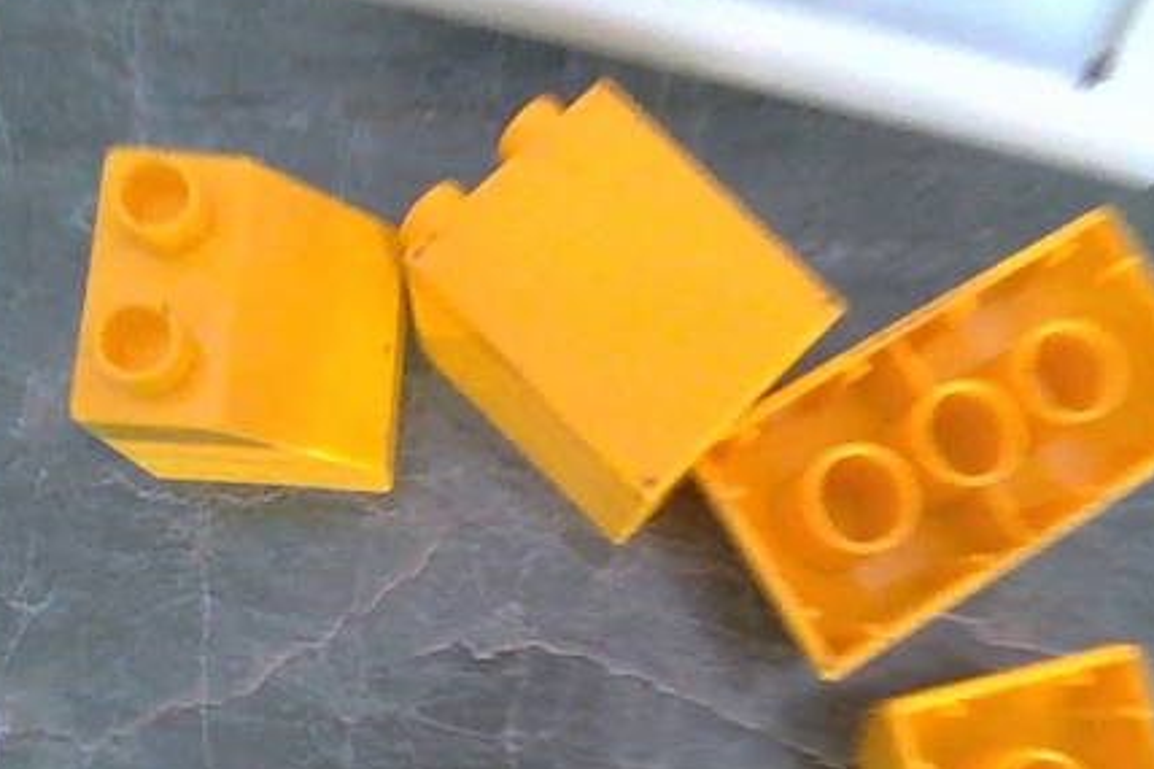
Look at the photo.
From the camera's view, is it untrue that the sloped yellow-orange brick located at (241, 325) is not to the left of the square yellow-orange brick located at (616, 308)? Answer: yes
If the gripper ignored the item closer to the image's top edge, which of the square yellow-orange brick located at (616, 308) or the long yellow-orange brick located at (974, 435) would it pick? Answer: the long yellow-orange brick
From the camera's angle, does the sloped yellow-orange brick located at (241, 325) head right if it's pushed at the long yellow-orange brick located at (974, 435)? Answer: yes
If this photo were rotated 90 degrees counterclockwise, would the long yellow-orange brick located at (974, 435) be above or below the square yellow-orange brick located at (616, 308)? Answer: above
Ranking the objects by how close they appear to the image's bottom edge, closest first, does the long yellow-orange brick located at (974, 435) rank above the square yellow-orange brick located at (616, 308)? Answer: yes
